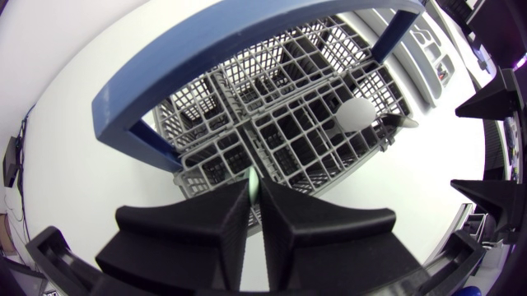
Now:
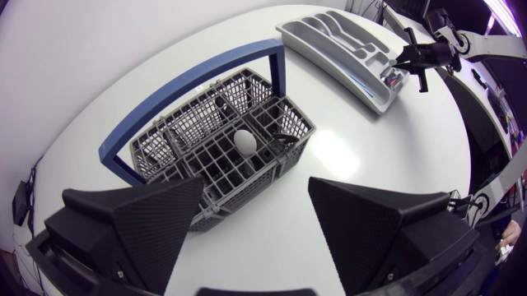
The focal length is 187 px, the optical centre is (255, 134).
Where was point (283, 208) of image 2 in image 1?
[337, 191]
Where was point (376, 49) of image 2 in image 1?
[432, 39]
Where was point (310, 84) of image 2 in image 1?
hidden
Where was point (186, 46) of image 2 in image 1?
out of view
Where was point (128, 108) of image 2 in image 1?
[144, 41]
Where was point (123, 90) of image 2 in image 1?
[139, 20]
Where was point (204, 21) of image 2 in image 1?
out of view
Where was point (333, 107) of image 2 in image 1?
hidden
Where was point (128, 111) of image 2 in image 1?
[142, 45]
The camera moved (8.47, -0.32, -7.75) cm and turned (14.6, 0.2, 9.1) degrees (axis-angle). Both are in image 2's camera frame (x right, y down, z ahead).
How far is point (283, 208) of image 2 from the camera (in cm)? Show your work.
In image 1: (337, 191)
Lens distortion: too large to triangulate
Depth ~ 29.1 cm
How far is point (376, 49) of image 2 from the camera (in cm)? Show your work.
In image 1: (432, 39)
Lens distortion: too large to triangulate
Depth ~ 42.7 cm
